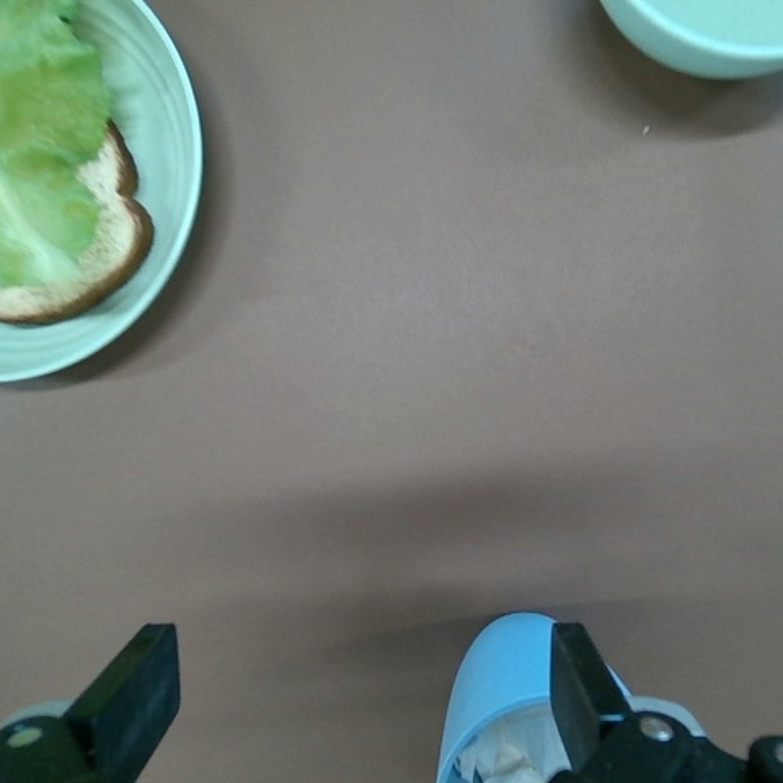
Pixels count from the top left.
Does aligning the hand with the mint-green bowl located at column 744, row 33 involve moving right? yes
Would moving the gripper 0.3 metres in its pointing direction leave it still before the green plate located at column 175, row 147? no
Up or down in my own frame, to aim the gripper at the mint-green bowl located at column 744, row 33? up
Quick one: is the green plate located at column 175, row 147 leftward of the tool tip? yes
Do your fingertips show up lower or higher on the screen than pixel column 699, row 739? higher
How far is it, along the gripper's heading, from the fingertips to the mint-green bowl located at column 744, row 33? 11.8 centimetres
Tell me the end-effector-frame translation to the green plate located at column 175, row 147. 9.7 centimetres left, then 16.7 centimetres up, then 14.2 centimetres forward
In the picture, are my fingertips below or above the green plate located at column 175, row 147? below
